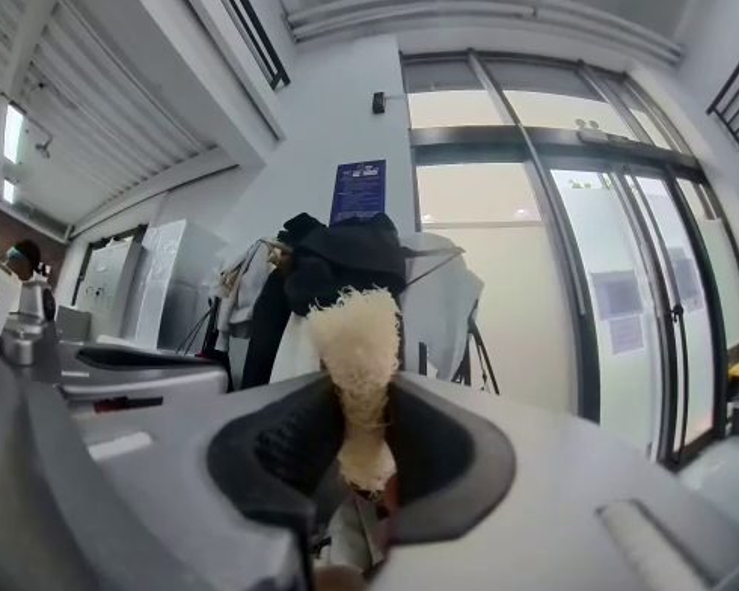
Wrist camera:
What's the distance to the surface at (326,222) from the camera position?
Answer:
1.2 m
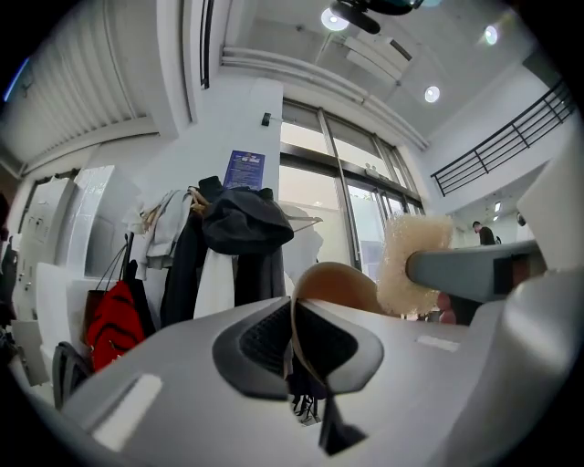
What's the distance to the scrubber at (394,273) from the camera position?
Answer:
0.1 m
